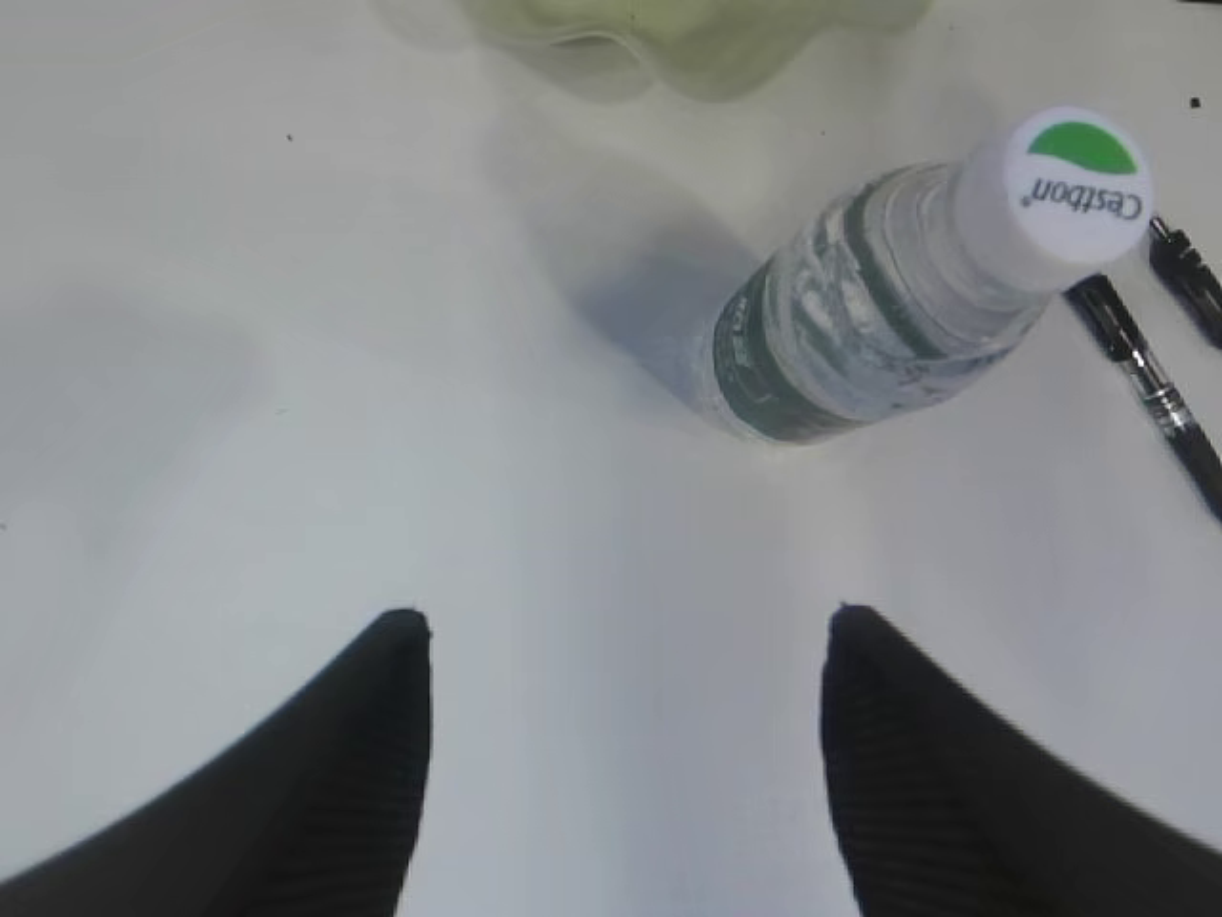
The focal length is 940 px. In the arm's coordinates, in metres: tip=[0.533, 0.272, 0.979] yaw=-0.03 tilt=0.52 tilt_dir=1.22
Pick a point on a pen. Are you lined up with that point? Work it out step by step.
Pen: pixel (1096, 300)
Where the gripper would land: (515, 595)
Error right in the picture ~ 0.218 m
Error up in the picture ~ 0.110 m
Picture right, in the arm's axes = (cos(yaw), sin(yaw)) = (cos(-0.03), sin(-0.03)) = (1.000, -0.030)
Picture up, in the arm's axes = (-sin(yaw), cos(yaw)) = (0.030, 1.000)
Move = error right * picture right + error up * picture up = 0.218 * (1.000, -0.030) + 0.110 * (0.030, 1.000) = (0.221, 0.103) m
Target = tip + move = (0.533, 0.272) + (0.221, 0.103) = (0.754, 0.375) m
Length of the move = sqrt(0.221**2 + 0.103**2) = 0.244 m
Lined up (within 0.02 m)? 0.244 >= 0.02, so no
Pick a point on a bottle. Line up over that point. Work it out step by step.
Bottle: pixel (927, 272)
Where the gripper would land: (515, 595)
Error right in the picture ~ 0.073 m
Error up in the picture ~ 0.073 m
Picture right, in the arm's axes = (cos(yaw), sin(yaw)) = (cos(-0.03), sin(-0.03)) = (1.000, -0.030)
Picture up, in the arm's axes = (-sin(yaw), cos(yaw)) = (0.030, 1.000)
Move = error right * picture right + error up * picture up = 0.073 * (1.000, -0.030) + 0.073 * (0.030, 1.000) = (0.075, 0.071) m
Target = tip + move = (0.533, 0.272) + (0.075, 0.071) = (0.608, 0.343) m
Length of the move = sqrt(0.075**2 + 0.071**2) = 0.103 m
Lined up already (within 0.02 m)? 0.103 >= 0.02, so no
